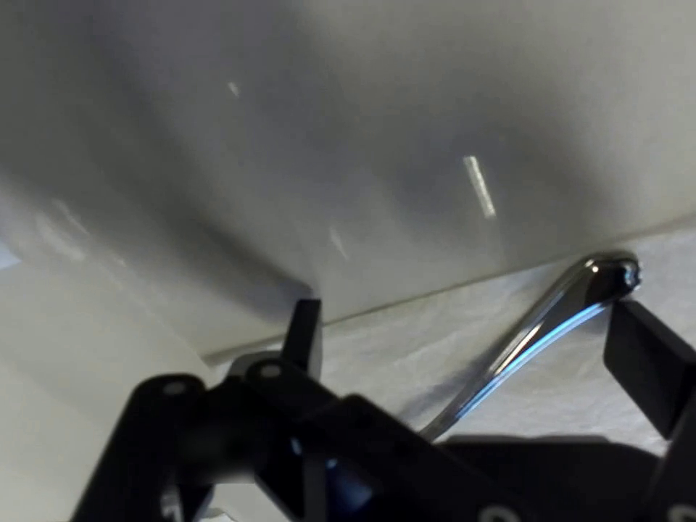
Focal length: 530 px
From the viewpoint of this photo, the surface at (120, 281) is 16cm away.
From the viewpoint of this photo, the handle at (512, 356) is 17cm away.
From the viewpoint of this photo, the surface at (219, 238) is 15cm away.
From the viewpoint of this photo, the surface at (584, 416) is 20cm away.
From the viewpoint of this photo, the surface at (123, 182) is 13cm away.
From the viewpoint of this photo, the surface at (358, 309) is 16cm away.
